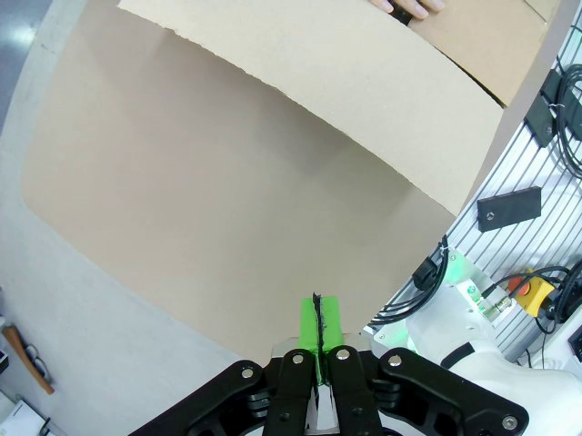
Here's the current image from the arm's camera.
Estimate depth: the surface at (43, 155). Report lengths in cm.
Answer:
40.7
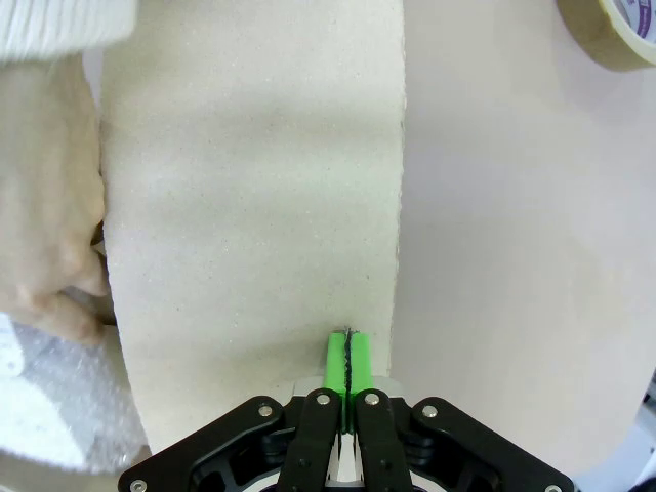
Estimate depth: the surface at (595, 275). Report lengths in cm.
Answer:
25.7
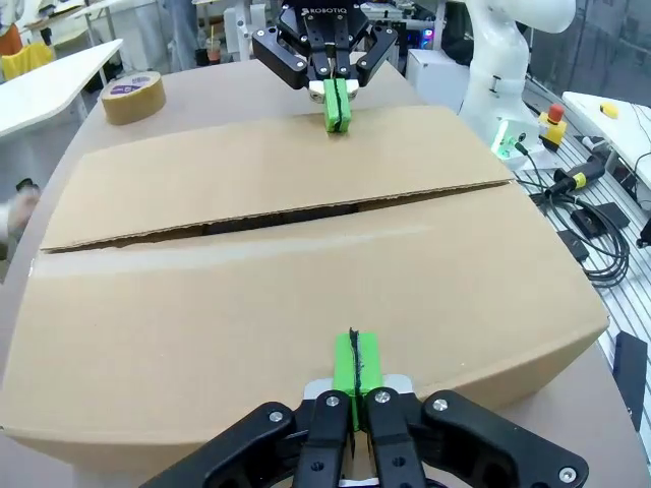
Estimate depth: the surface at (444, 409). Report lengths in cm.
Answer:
9.1
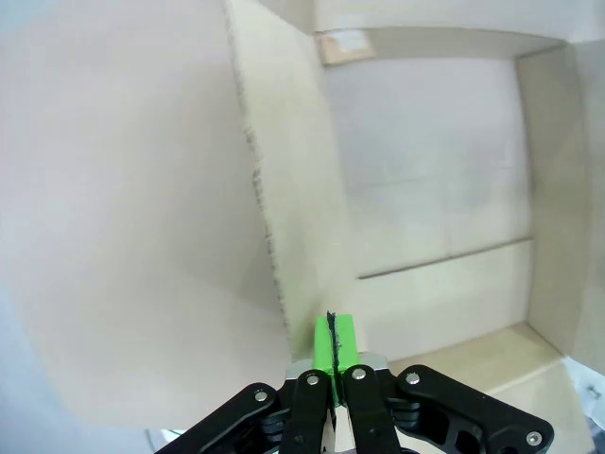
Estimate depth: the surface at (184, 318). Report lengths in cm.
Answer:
37.6
